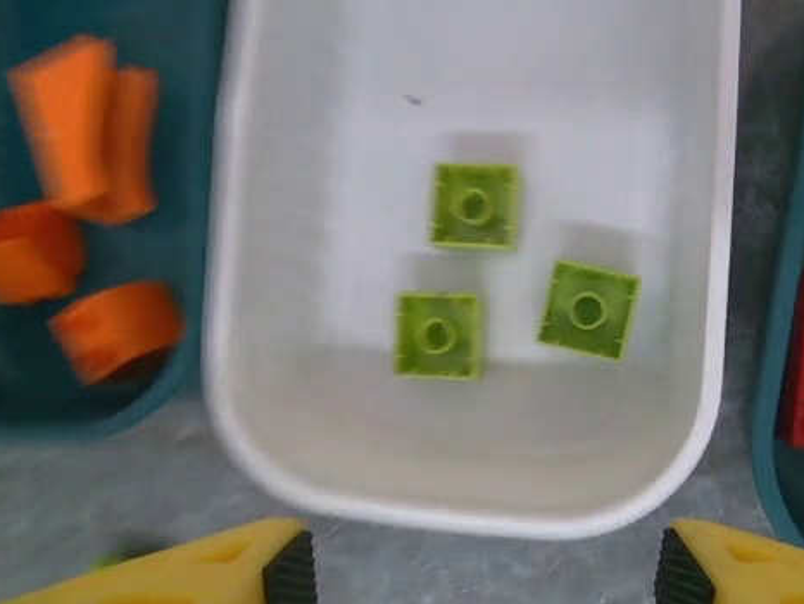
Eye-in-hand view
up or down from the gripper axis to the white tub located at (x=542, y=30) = up
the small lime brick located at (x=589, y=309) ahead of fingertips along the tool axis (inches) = 5.9
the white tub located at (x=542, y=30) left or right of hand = right
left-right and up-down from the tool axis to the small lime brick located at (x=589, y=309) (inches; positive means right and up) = 1.5, -1.6
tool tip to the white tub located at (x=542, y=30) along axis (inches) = 9.0
